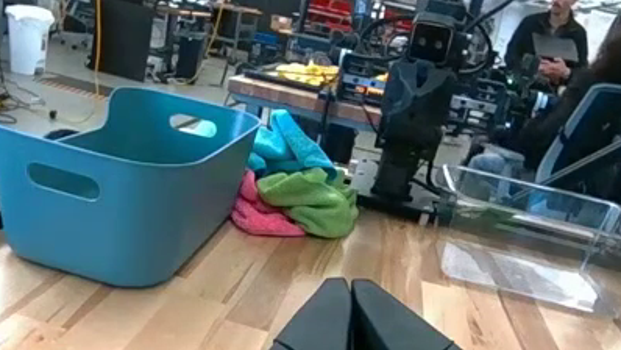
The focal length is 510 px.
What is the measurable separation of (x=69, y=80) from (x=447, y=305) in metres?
5.331

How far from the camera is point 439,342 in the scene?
7.3cm

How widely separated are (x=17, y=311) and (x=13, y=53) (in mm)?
5313

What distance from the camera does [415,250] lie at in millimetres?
640

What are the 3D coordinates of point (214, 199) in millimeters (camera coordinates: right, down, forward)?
(-93, 24, 489)

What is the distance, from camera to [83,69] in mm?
5330

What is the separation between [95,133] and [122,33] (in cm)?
512.1

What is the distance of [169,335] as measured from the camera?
37.7 cm

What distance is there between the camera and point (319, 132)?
1.866 meters

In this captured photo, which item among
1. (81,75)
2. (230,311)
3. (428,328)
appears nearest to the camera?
(428,328)

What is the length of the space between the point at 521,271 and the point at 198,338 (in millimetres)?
374

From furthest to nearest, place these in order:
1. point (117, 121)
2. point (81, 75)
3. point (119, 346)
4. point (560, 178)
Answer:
point (81, 75) → point (560, 178) → point (117, 121) → point (119, 346)

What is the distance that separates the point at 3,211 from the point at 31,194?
4.0cm

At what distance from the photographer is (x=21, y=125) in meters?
3.484

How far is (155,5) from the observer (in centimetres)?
508.2

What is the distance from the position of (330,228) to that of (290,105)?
124.7cm

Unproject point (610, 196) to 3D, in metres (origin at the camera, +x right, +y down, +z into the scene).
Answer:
(0.428, 0.031, 0.717)

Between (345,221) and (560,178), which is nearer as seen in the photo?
(345,221)

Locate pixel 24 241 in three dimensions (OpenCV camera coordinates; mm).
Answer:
(-240, 56, 416)

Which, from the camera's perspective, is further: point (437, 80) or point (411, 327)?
point (437, 80)

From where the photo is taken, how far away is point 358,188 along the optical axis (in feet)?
2.514

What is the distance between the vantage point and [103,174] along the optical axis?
0.370m

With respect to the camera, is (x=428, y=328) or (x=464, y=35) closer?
(x=428, y=328)
